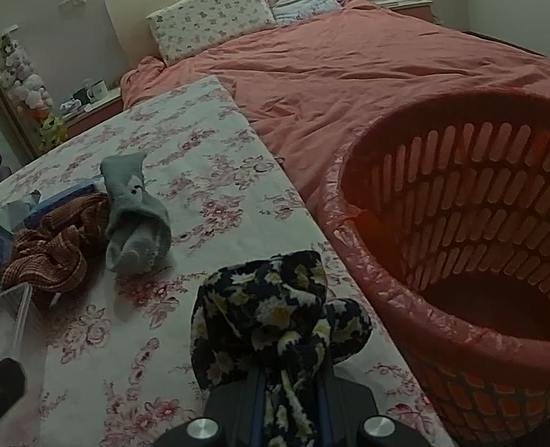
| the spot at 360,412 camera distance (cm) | 7.8 |
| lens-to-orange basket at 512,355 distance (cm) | 12.7 |
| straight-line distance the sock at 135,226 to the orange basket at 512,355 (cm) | 19.7 |
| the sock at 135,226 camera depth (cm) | 20.6 |
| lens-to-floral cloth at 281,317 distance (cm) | 10.0 |
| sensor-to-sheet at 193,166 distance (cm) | 29.7 |
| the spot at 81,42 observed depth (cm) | 200.5 |
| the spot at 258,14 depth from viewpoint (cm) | 199.1 |
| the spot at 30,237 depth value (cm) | 23.2 |
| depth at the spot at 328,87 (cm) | 107.4 |
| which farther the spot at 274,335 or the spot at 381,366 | spot at 381,366 |
